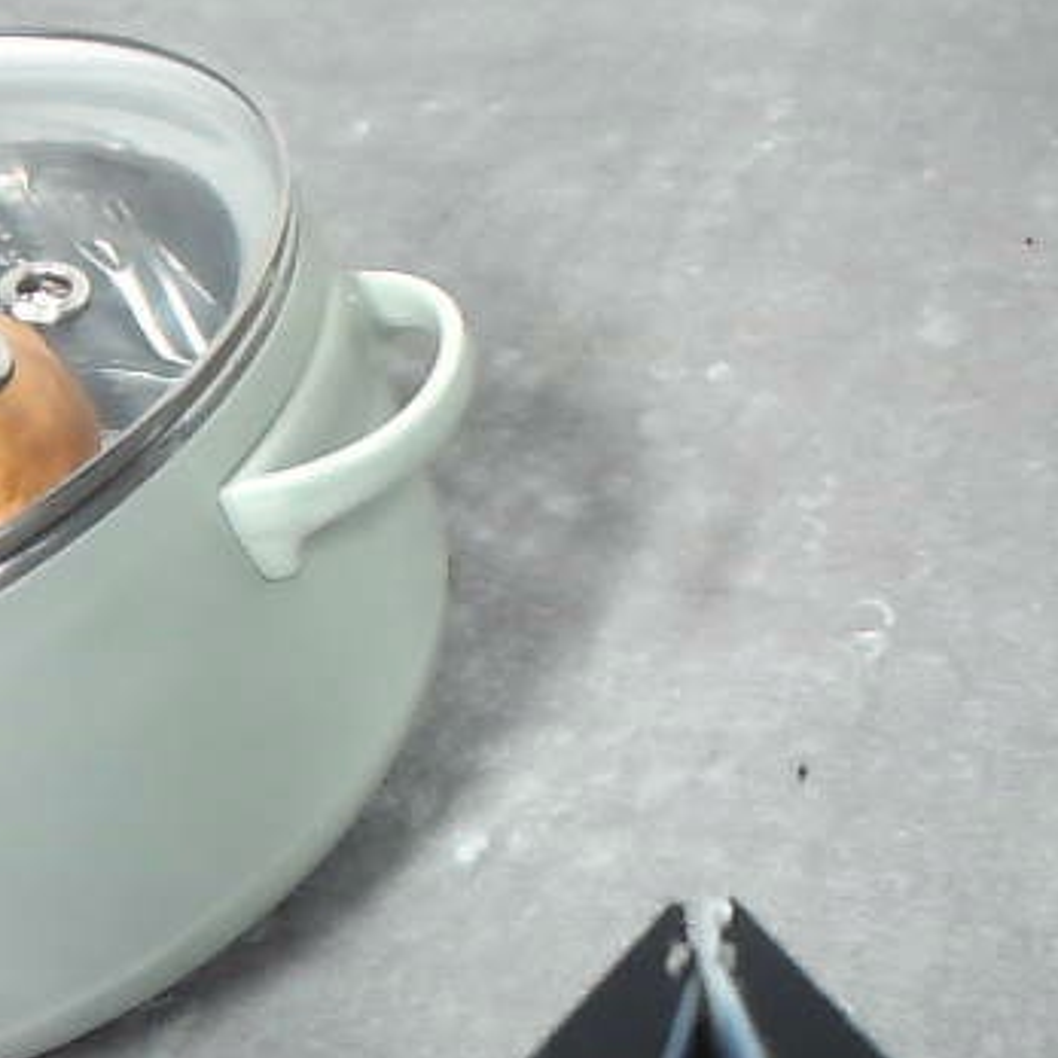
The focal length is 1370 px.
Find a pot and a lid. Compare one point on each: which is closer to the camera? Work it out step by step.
Pot: pixel (13, 785), depth ≈ 25.0 cm
Lid: pixel (74, 187), depth ≈ 35.8 cm
Compare the depths: 25.0 < 35.8
Closer: pot
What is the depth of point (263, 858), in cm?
30.4
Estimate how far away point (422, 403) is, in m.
0.27
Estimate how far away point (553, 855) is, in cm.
34.3
